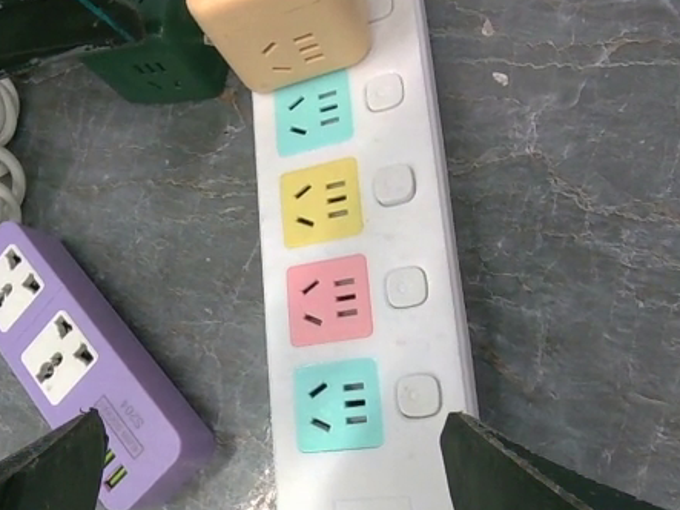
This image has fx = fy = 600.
the white power strip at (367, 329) offset from the jaw tips along pointing direction ... 74 mm
closer to fingertips, the green cube adapter vs the beige cube plug ... The beige cube plug
L/R of the white power strip w.r.t. gripper ... Right
